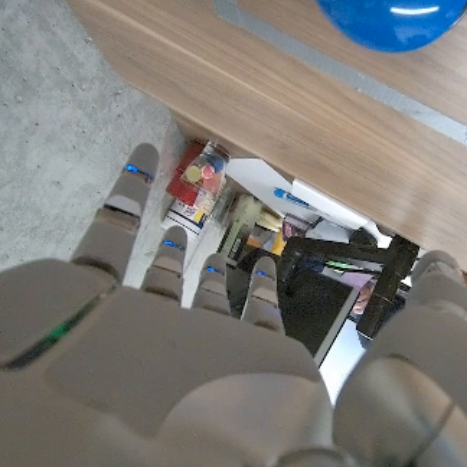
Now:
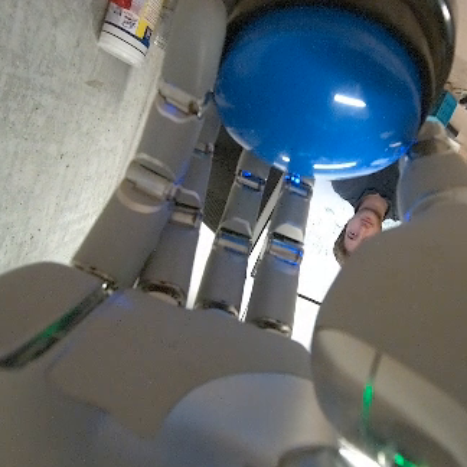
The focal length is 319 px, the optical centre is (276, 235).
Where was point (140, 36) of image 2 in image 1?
[197, 221]
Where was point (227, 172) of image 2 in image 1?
hidden
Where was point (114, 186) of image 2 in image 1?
hidden
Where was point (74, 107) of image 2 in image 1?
[130, 274]
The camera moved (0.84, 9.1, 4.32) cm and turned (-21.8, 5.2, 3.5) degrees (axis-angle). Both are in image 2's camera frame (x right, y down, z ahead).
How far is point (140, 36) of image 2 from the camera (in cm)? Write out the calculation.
In image 1: (197, 221)
Lens distortion: small, but non-square pixels can throw off triangulation
Depth ≈ 77.4 cm
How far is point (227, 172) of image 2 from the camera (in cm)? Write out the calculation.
In image 1: hidden, so can't triangulate
Depth ≈ 81.0 cm
